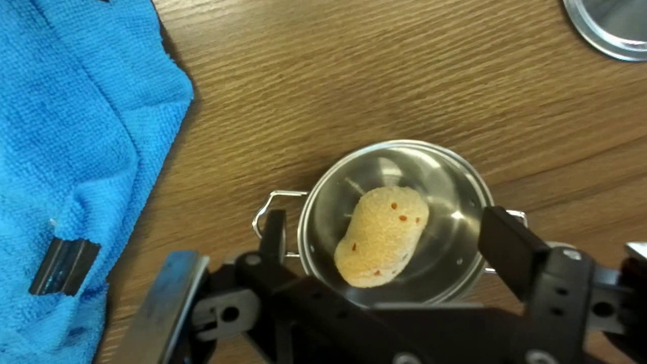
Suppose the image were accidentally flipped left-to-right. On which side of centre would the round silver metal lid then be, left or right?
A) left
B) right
A
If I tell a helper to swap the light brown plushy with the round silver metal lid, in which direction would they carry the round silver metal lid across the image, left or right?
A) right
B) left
B
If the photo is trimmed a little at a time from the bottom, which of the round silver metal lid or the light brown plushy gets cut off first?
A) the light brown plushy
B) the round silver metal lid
A
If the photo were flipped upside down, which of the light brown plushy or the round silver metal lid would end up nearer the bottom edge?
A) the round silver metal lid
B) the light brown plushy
A
